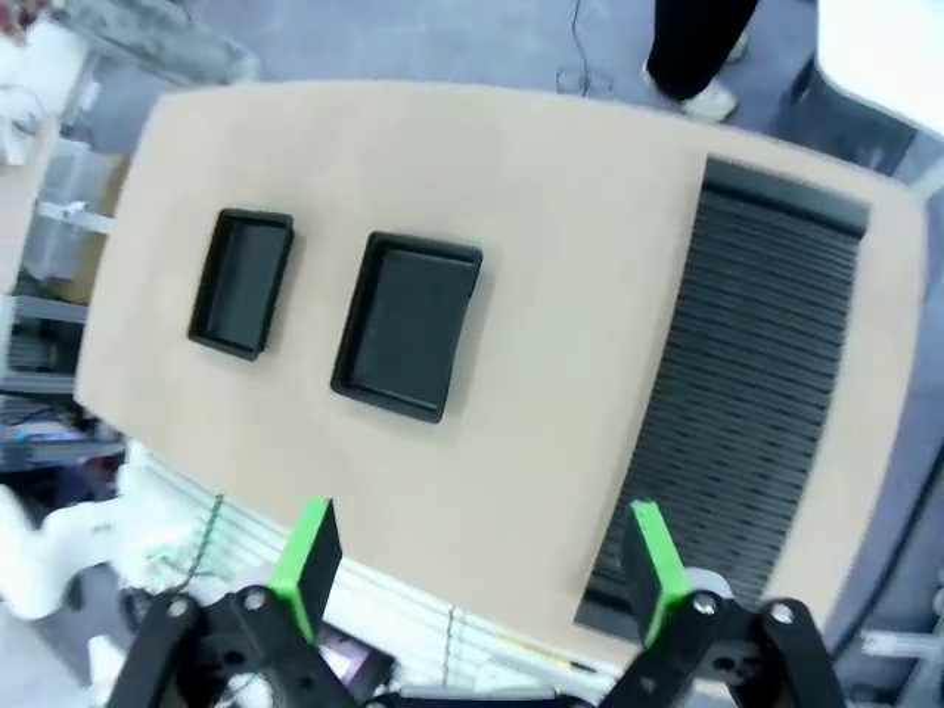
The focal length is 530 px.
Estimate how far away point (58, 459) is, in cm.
159.3
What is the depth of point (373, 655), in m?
0.72
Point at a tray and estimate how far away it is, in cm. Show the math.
Location: (415, 286)
Endpoints: (384, 407), (427, 239)
Apparent size = sqrt((427 - 384)**2 + (407 - 239)**2) = 173 px
True size ~ 18.8 cm
Distance = focal length * true size / apparent size = 530 * 18.8 / 173 = 57.6 cm
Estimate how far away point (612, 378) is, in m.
0.52
